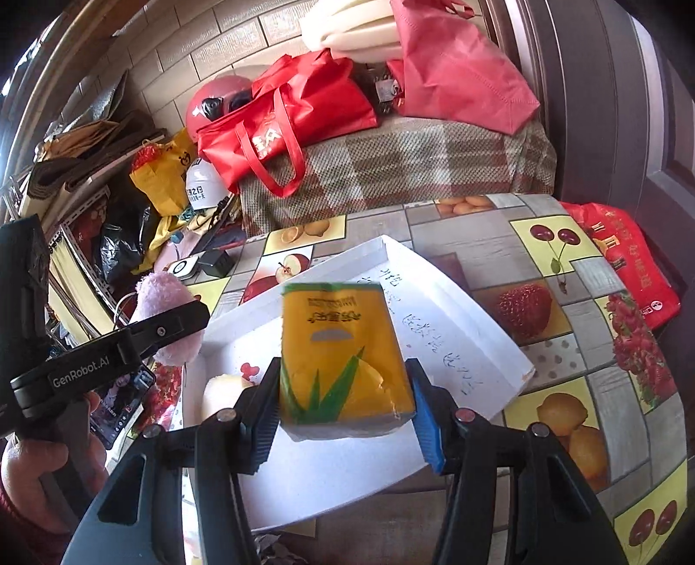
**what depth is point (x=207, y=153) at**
approximately 0.515 m

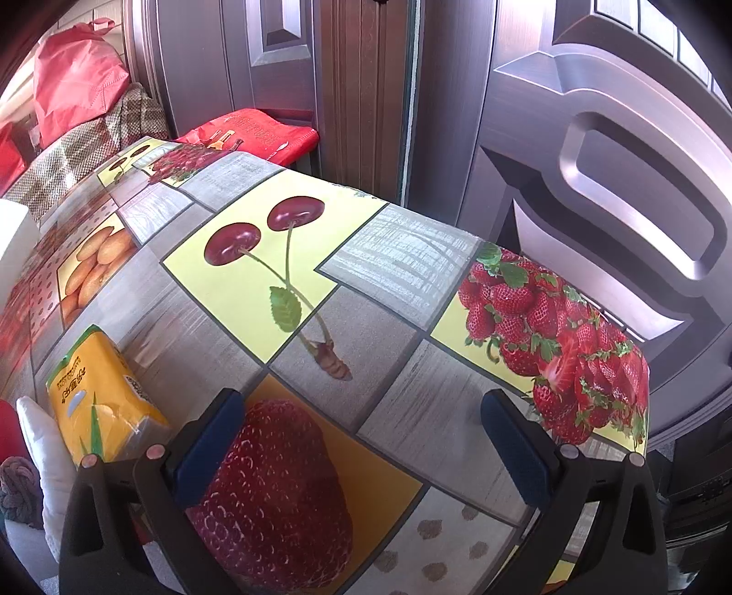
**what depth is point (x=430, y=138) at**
approximately 0.357 m

